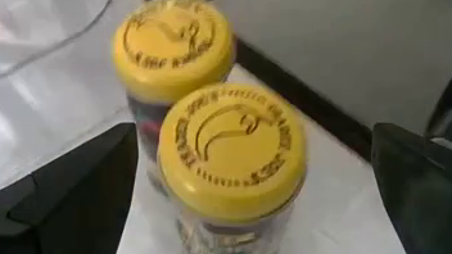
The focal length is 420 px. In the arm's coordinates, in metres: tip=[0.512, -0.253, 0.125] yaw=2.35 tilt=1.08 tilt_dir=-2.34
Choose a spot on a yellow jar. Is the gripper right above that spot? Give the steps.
Yellow jar: pixel (231, 145)
Where the gripper would land: (258, 178)
Gap right in the image ~ -0.008 m
Gap up in the image ~ 0.011 m
Image right, in the arm's axes = (cos(yaw), sin(yaw)) = (cos(2.35), sin(2.35)) = (-0.703, 0.711)
Image up, in the arm's axes = (-sin(yaw), cos(yaw)) = (-0.711, -0.703)
Move = gap right * image right + gap up * image up = -0.008 * (-0.703, 0.711) + 0.011 * (-0.711, -0.703) = (-0.002, -0.013) m
Goal = tip + move = (0.512, -0.253) + (-0.002, -0.013) = (0.510, -0.266) m
Distance to move = sqrt((-0.002)**2 + (-0.013)**2) = 0.013 m
Lined up (within 0.02 m)? 0.013 < 0.02, so yes
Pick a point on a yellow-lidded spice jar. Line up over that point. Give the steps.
Yellow-lidded spice jar: pixel (173, 41)
Where the gripper would land: (258, 178)
Gap right in the image ~ -0.031 m
Gap up in the image ~ 0.067 m
Image right, in the arm's axes = (cos(yaw), sin(yaw)) = (cos(2.35), sin(2.35)) = (-0.703, 0.711)
Image up, in the arm's axes = (-sin(yaw), cos(yaw)) = (-0.711, -0.703)
Move = gap right * image right + gap up * image up = -0.031 * (-0.703, 0.711) + 0.067 * (-0.711, -0.703) = (-0.026, -0.069) m
Goal = tip + move = (0.512, -0.253) + (-0.026, -0.069) = (0.486, -0.322) m
Distance to move = sqrt((-0.026)**2 + (-0.069)**2) = 0.074 m
Lined up to begin with (within 0.02 m)? 0.074 >= 0.02, so no
